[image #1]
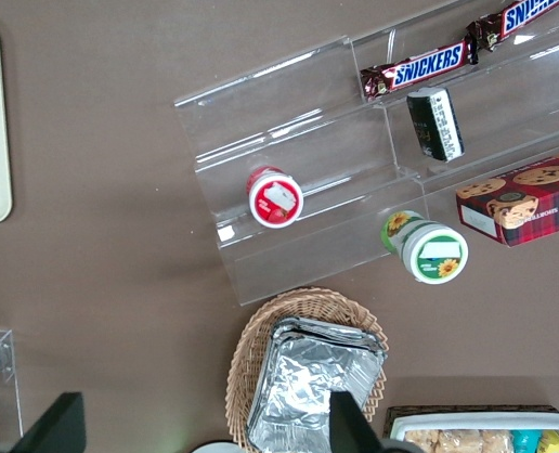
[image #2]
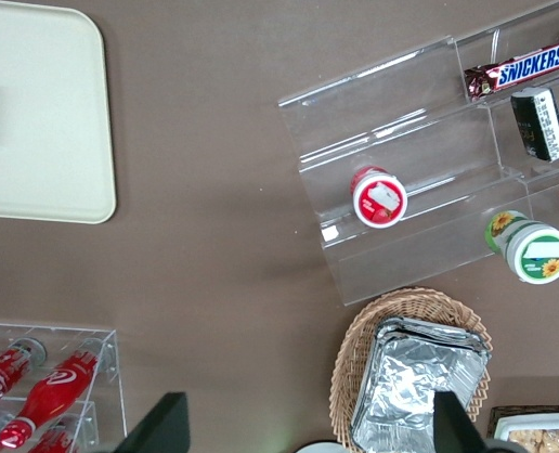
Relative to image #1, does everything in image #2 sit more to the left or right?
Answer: Right
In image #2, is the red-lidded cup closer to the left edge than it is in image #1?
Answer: No
